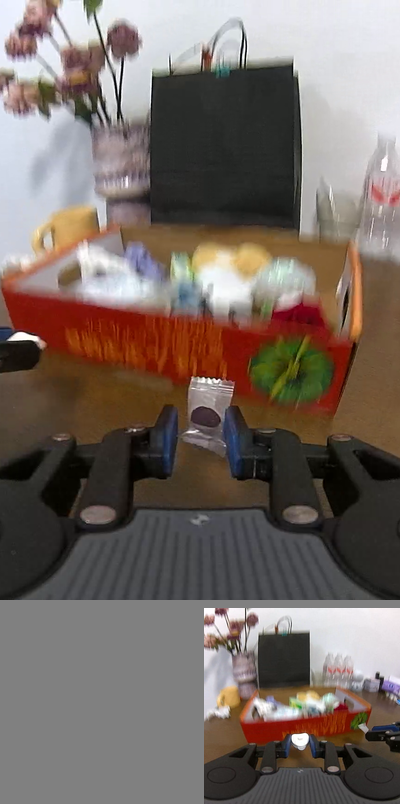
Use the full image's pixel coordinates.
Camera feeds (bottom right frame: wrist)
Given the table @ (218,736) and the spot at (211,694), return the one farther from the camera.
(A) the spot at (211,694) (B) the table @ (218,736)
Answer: A
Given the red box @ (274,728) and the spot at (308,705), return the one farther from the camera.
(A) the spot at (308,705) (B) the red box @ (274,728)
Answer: A
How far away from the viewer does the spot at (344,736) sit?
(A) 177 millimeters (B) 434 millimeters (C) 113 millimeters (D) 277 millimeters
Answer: D
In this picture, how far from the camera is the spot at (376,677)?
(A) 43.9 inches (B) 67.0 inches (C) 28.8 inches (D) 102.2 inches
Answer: C
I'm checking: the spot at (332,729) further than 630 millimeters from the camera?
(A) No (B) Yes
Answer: A
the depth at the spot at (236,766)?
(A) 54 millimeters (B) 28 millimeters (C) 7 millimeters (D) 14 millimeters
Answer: A
